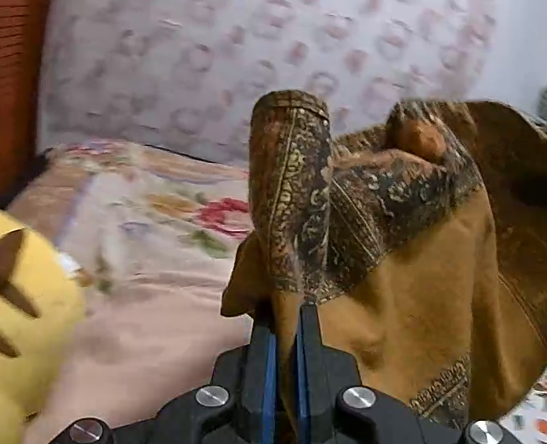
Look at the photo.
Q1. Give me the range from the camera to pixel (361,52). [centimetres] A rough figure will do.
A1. 191 cm

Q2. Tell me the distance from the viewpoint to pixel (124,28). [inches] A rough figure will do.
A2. 67 in

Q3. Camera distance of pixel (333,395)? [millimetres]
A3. 80 mm

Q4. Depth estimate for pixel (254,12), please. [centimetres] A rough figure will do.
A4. 176 cm

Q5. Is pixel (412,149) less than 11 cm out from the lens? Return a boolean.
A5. false

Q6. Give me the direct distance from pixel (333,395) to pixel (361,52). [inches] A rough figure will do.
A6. 82 in

